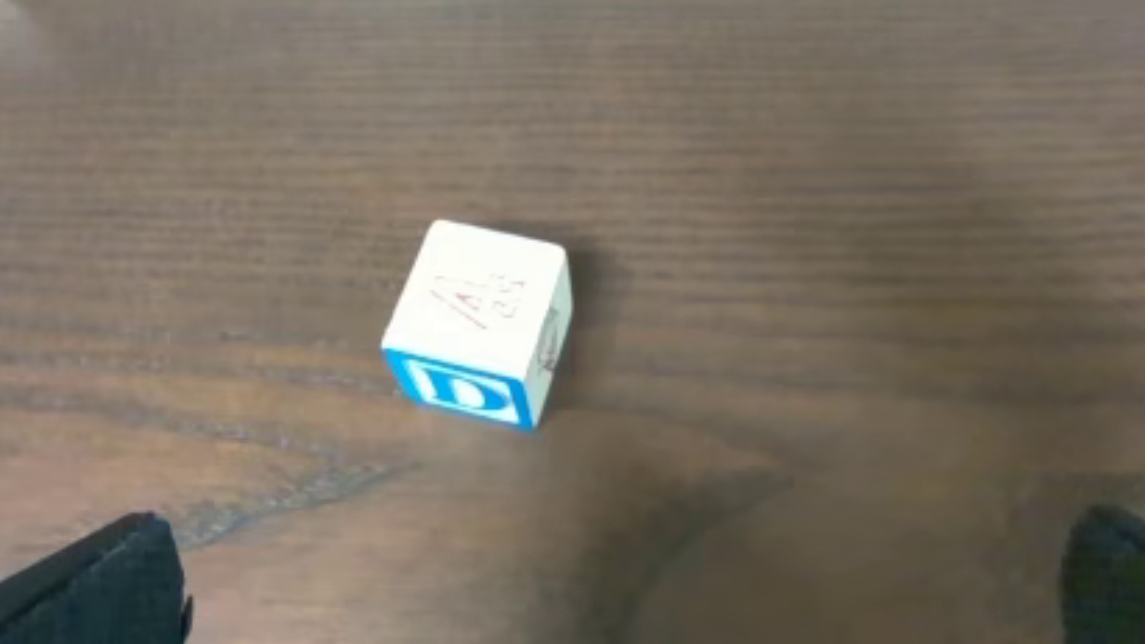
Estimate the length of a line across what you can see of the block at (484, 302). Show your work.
Real size ~ 3.9 cm
Opposite edges: (453, 409), (505, 235)
Apparent size = sqrt((505 - 453)**2 + (409 - 235)**2) = 182 px
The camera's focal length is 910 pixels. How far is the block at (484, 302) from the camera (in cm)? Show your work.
Depth = focal length * real size / apparent size = 910 * 3.9 / 182 = 19.5 cm
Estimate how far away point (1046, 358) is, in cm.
20.3
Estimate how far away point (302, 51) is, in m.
0.255
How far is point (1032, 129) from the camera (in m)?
0.236
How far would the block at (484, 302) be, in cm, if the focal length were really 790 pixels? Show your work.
Depth = focal length * real size / apparent size = 790 * 3.9 / 182 = 16.9 cm
